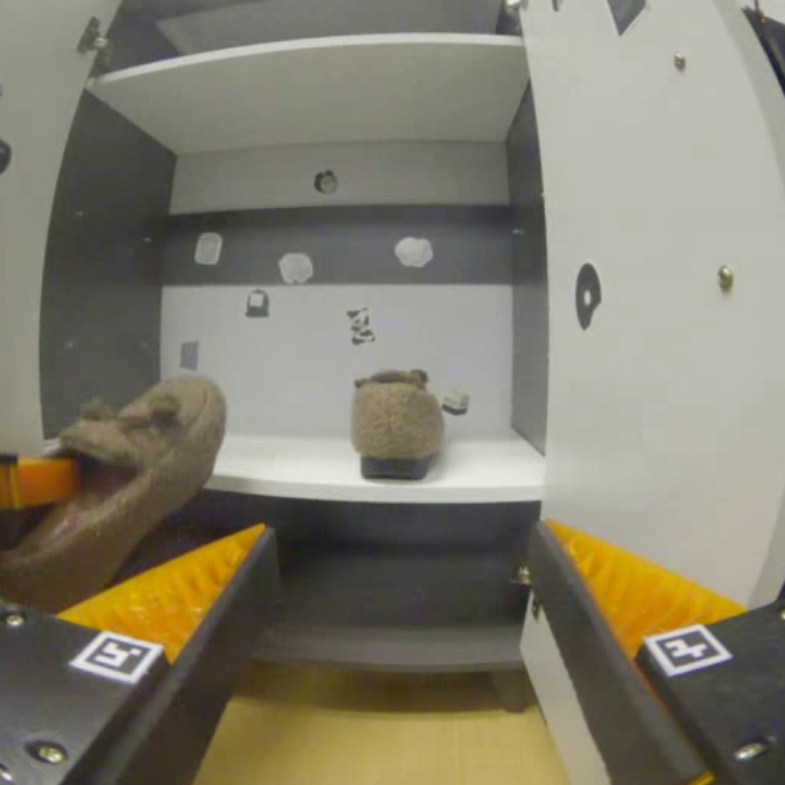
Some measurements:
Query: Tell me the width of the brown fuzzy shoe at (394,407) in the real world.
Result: 0.075 meters.
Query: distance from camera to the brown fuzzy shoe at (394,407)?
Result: 0.386 meters.
